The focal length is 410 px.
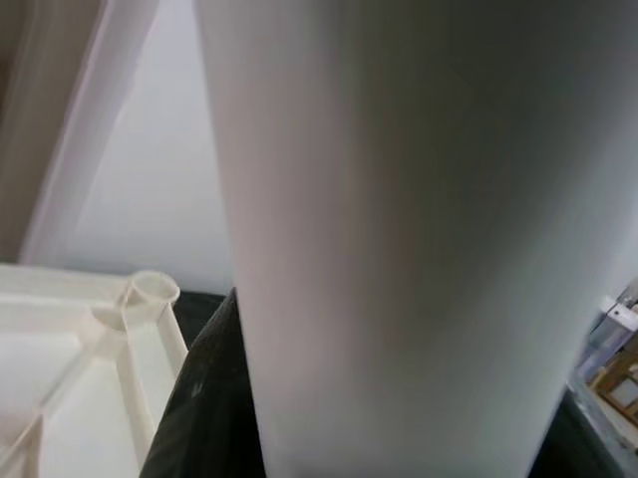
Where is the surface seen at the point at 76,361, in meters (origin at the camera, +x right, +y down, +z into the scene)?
(-0.206, 0.105, 0.342)

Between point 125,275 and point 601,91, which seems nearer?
point 601,91

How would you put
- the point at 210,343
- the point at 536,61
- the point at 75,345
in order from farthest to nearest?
the point at 75,345, the point at 210,343, the point at 536,61

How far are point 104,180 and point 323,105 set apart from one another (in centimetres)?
45.4

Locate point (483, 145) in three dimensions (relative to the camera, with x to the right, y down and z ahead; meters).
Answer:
(0.018, -0.010, 0.044)

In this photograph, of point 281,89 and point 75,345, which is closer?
point 281,89

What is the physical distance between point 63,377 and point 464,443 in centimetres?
36.2

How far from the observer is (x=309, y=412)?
0.202ft

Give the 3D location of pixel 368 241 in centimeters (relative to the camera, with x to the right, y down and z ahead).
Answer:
(0.6, 0.0, 4.9)

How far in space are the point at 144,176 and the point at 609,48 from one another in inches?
18.01

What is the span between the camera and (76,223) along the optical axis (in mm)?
451

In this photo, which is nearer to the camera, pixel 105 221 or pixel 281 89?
pixel 281 89

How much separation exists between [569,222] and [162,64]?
43.5cm

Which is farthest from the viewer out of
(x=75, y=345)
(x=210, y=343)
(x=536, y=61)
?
(x=75, y=345)

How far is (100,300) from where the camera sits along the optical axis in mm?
417

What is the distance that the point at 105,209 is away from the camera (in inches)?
17.20

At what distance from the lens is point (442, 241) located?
4.8cm

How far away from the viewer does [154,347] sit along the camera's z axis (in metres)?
0.397

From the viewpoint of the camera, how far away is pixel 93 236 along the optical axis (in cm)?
44.7

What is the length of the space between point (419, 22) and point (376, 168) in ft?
0.050

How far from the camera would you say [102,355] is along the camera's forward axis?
0.359m

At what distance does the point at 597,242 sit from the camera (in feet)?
0.170

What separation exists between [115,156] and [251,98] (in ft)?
1.416
